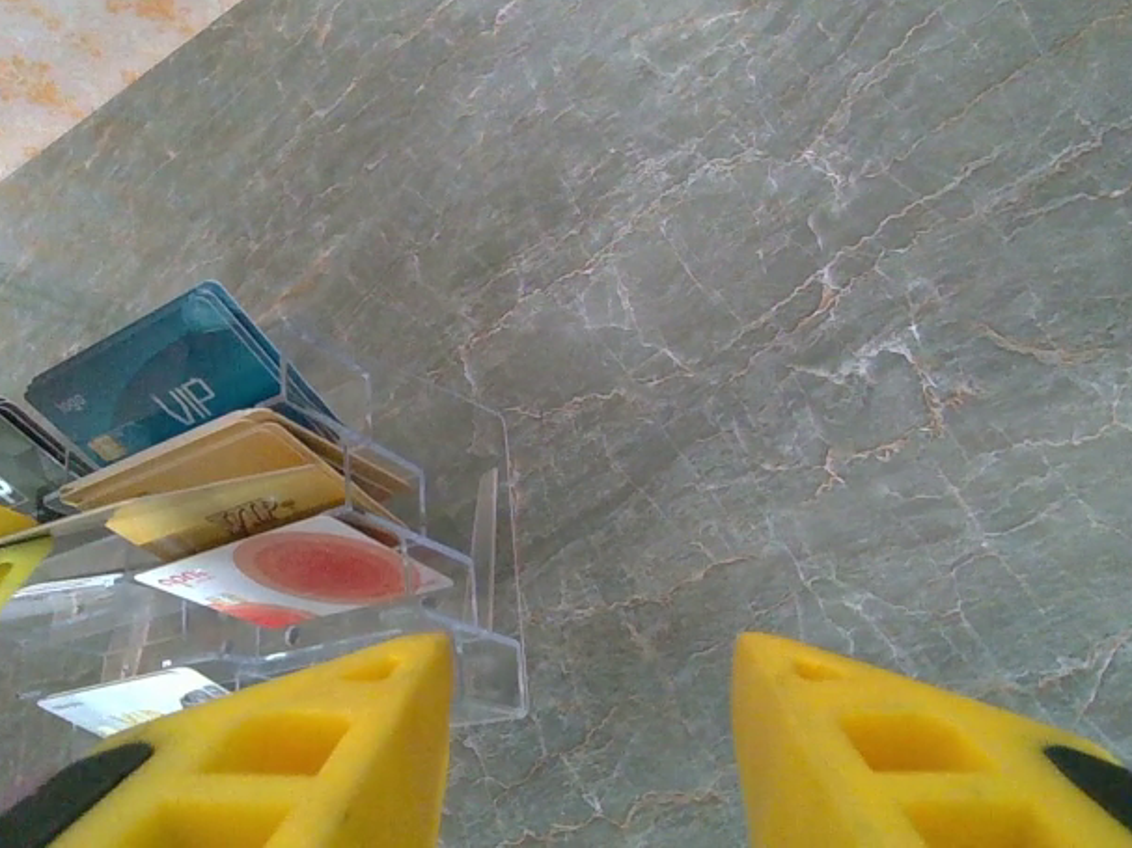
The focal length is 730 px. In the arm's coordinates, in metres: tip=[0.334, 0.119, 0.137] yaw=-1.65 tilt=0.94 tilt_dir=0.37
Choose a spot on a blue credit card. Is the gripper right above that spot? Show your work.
Blue credit card: pixel (179, 368)
Where the gripper would land: (830, 669)
Gap right in the image ≈ -0.134 m
Gap up in the image ≈ 0.075 m
Image right, in the arm's axes = (cos(yaw), sin(yaw)) = (cos(-1.65), sin(-1.65)) = (-0.079, -0.997)
Image up, in the arm's axes = (-sin(yaw), cos(yaw)) = (0.997, -0.079)
Move = gap right × image right + gap up × image up = -0.134 × (-0.079, -0.997) + 0.075 × (0.997, -0.079) = (0.085, 0.128) m
New position = tip + move = (0.334, 0.119) + (0.085, 0.128) = (0.419, 0.247) m
Distance to move = √(0.085² + 0.128²) = 0.154 m
Lined up (within 0.02 m)? 0.154 ≥ 0.02, so no
